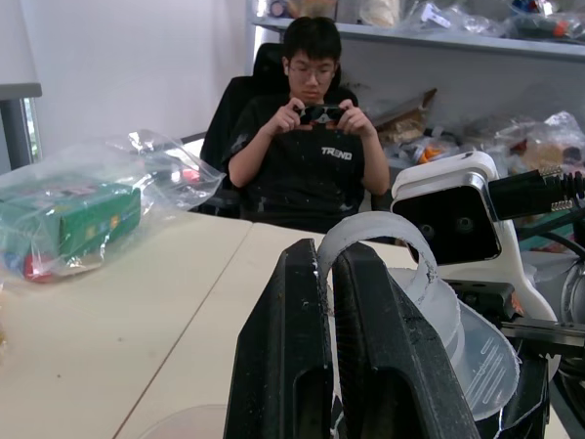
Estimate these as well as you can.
[request] Along the viewing direction, how far away is the spot at pixel (574, 30)?
[reply] 127 cm
[request] What's the range from the camera to the spot at pixel (300, 130)?
[reply] 120 cm
[request] Estimate the distance that separates the spot at pixel (18, 366) and the spot at pixel (574, 30).
[reply] 168 cm
